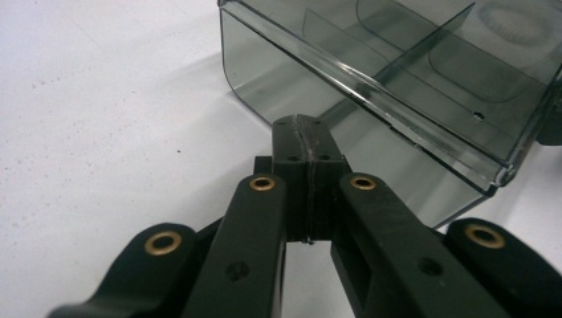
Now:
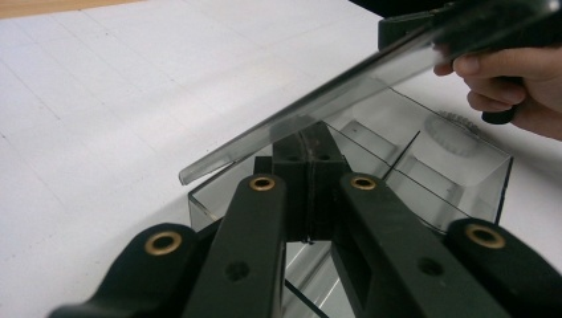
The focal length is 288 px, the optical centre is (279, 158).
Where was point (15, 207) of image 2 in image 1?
[57, 45]
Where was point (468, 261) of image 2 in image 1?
on the gripper
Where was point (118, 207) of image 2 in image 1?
[152, 54]
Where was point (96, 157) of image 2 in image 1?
[129, 14]
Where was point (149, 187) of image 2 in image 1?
[181, 41]
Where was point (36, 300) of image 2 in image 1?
[81, 112]
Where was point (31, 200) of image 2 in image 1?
[71, 41]
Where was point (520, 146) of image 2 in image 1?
out of view
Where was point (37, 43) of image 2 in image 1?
out of view
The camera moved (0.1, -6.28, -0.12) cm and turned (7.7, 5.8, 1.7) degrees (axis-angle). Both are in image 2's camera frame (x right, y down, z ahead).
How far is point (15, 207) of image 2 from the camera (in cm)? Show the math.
In image 1: (57, 45)
Lens distortion: small
Corrected for the turn = (57, 45) rotated by (-7.7, -5.8, -1.7) degrees = (15, 87)
Disparity in y = 87 - 207 = -120 px
Pixels from centre = 87 - 158 = -71 px
Depth = (focal length · move down - pixels from centre · move ahead) / disparity = (288 · (-6.28) - (-71) · (-0.12)) / (-120) = (-1808.64 - 8.52) / (-120) = -1817.16 / (-120) = 15.1 cm
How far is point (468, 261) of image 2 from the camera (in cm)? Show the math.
In image 1: it moves with the camera, so can't triangulate
Estimated depth ≈ 5.7 cm
